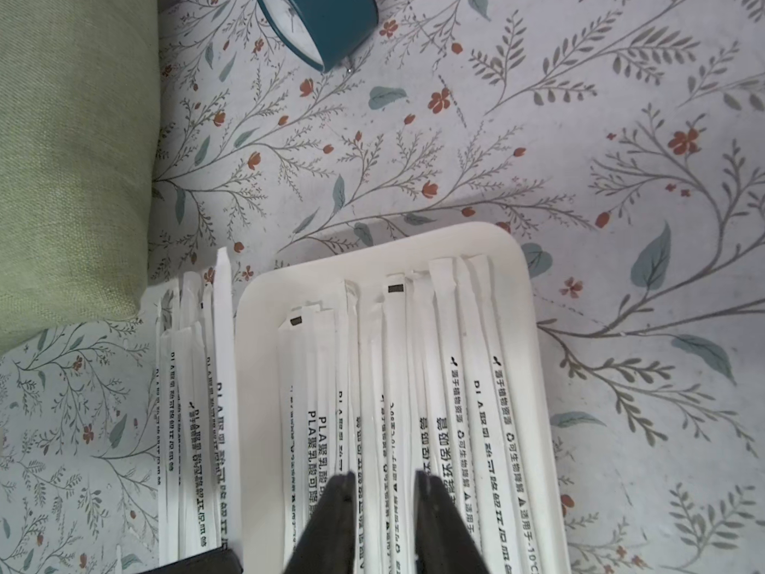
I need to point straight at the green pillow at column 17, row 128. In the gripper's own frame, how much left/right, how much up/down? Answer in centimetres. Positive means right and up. -26.0, 6.7
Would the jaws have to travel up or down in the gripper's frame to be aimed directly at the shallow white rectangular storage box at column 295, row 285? down
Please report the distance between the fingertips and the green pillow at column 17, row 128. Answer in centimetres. 34.4
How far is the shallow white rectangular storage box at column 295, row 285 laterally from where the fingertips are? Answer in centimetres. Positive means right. -6.2
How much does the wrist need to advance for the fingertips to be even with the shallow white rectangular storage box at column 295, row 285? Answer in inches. 6.4
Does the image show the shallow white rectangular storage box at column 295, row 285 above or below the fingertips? above
